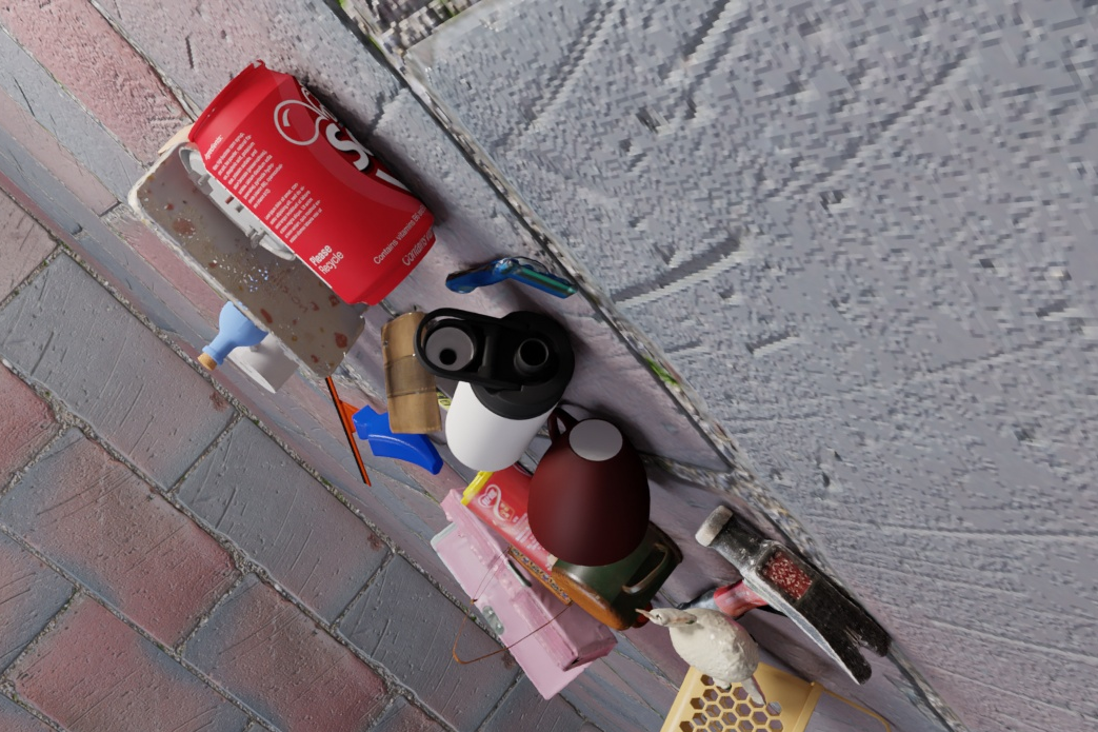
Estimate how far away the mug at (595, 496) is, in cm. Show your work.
Opposite edges: (588, 418), (588, 566)
Real size ≈ 10.4 cm
Size in pixels = 566 - 418 = 148 px
Focal length ≈ 970 px
Distance = focal length * real size / size in pixels = 970 * 10.4 / 148 = 68.2 cm
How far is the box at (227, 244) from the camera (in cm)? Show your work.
Opposite edges: (156, 160), (341, 360)
Real size ≈ 22.9 cm
Size in pixels = sqrt((341 - 156)^2 + (360 - 160)^2) = 272 px
Distance = focal length * real size / size in pixels = 970 * 22.9 / 272 = 81.7 cm
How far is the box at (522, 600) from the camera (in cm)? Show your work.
Opposite edges: (441, 502), (606, 655)
Real size ≈ 25.0 cm
Size in pixels = sqrt((606 - 441)^2 + (655 - 502)^2) = 225 px
Distance = focal length * real size / size in pixels = 970 * 25.0 / 225 = 107.8 cm
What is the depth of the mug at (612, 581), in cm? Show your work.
Opposite edges: (652, 522), (588, 613)
Real size ≈ 9.4 cm
Size in pixels = sqrt((652 - 588)^2 + (613 - 522)^2) = 111 px
Distance = focal length * real size / size in pixels = 970 * 9.4 / 111 = 82.1 cm
